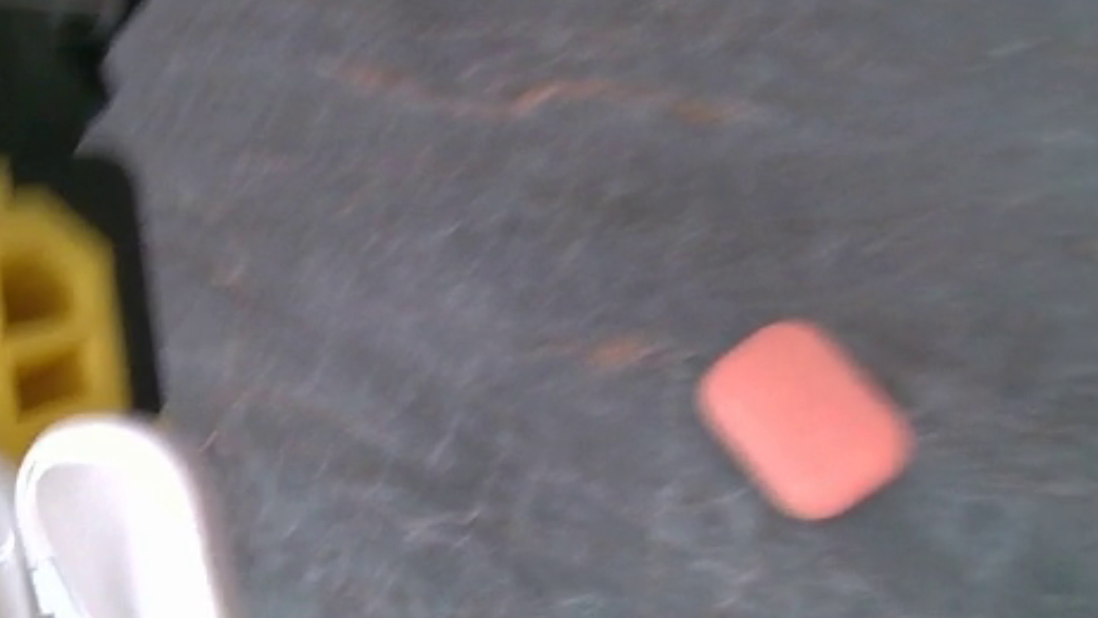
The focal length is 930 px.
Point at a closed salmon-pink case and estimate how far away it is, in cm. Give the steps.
Pixel: (806, 417)
Endpoints: (739, 343), (870, 496)
Size in the image = √((870 - 739)² + (496 - 343)²) = 201 px
Actual size ≈ 6.0 cm
Distance from the camera = focal length · actual size / size in the image = 930 · 6.0 / 201 = 27.8 cm
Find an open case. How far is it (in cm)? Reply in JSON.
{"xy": [29, 569], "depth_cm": 11.1}
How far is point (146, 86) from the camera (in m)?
0.422
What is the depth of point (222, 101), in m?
0.407
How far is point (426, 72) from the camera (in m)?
0.386
